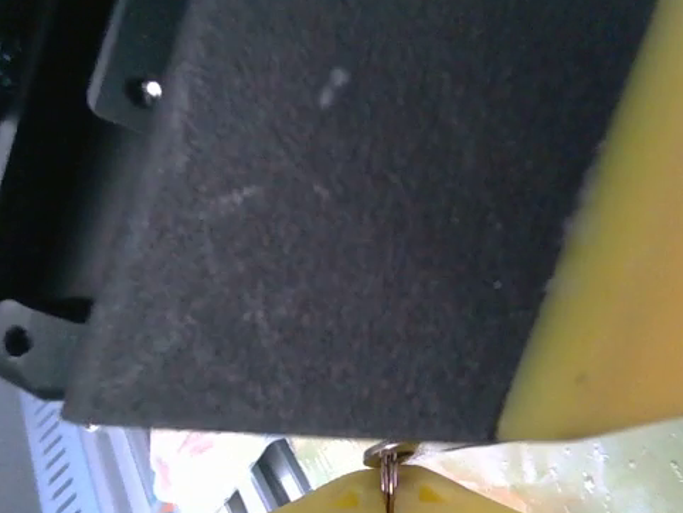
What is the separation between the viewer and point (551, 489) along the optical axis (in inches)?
7.88

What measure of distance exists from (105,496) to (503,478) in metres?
0.224

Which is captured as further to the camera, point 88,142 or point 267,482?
point 267,482

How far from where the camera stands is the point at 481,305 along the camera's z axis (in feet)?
0.117

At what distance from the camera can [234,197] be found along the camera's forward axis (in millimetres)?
35

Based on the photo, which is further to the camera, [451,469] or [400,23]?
[451,469]

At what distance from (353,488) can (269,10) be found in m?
0.069

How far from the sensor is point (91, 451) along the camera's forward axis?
0.331 m

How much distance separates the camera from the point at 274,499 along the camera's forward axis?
0.259m

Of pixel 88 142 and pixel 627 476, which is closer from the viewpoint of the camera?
pixel 88 142

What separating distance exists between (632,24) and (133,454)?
1.095 feet

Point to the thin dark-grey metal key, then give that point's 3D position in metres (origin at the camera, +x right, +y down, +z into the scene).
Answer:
(388,499), at (0.007, 0.034, 0.076)

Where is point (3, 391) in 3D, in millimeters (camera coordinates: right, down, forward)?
(-241, 97, 404)

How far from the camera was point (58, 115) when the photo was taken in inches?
2.21

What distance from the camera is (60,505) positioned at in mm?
324

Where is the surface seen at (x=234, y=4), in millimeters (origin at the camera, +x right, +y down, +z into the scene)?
(-6, -15, 33)

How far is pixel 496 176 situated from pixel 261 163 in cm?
1.5

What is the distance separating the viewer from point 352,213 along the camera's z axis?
1.40 inches
